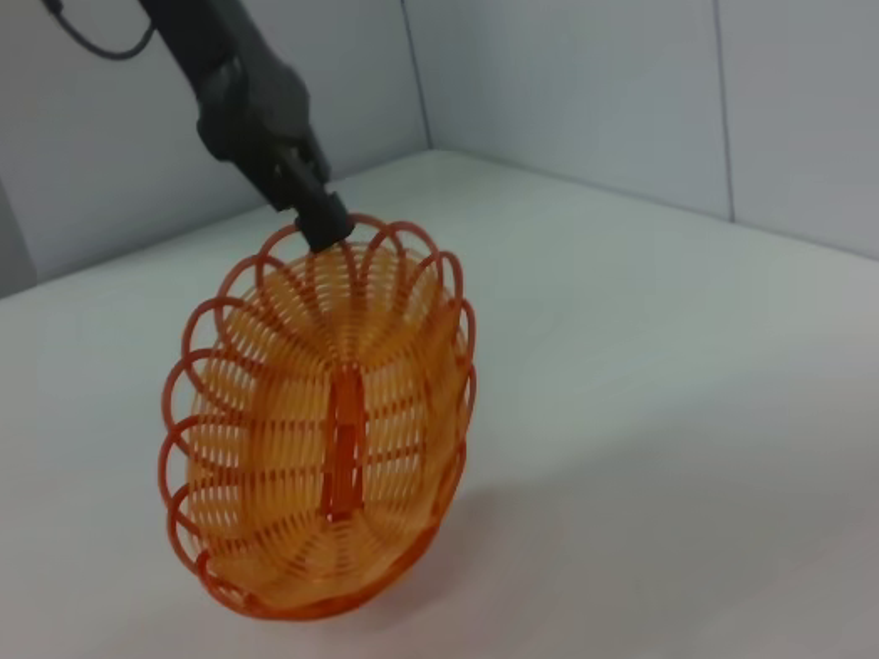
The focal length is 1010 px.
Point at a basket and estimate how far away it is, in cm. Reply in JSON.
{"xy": [319, 440], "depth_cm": 42.4}
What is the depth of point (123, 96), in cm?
88.2
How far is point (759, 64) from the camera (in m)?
0.615
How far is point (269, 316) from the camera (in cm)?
42.3
